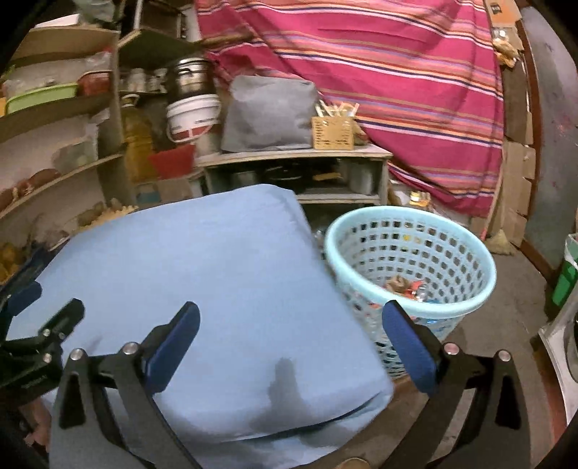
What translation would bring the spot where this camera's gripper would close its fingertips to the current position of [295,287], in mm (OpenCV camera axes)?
(5, 20, 111)

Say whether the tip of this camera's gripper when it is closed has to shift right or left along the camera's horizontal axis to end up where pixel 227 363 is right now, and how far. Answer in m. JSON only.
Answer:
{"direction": "left", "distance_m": 0.054}

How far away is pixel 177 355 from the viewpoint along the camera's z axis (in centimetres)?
7.6

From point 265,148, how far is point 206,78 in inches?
20.79

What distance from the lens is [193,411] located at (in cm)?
11.9

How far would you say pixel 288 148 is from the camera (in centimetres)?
85.0

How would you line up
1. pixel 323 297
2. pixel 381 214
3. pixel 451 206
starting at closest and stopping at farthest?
pixel 323 297 < pixel 381 214 < pixel 451 206

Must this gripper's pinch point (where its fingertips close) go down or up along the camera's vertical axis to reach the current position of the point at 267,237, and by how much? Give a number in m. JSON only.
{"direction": "up", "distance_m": 0.035}

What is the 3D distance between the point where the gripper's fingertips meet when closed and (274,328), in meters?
0.082

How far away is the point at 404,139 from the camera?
0.967m

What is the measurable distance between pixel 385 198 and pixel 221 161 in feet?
2.145

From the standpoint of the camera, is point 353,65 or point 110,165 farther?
point 353,65

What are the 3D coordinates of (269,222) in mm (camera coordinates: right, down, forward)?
(-37, -24, 395)

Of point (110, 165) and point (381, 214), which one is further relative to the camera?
point (110, 165)

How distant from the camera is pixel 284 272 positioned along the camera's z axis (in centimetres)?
26.6

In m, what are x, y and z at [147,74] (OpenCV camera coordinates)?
(-0.842, -0.962, 0.841)

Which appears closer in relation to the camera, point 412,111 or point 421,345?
point 421,345

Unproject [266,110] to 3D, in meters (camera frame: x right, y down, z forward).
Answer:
(-0.098, -0.508, 0.795)

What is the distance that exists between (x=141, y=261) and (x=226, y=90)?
3.751ft

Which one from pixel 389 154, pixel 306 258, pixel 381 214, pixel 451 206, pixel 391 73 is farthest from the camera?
pixel 451 206

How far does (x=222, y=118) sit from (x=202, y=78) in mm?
255

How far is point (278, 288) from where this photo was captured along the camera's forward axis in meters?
0.243

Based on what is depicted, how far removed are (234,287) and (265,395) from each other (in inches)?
5.43

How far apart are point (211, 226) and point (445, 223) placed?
430mm

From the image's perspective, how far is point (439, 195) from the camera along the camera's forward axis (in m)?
1.102

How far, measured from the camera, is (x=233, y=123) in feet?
3.090

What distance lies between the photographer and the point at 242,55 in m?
0.881
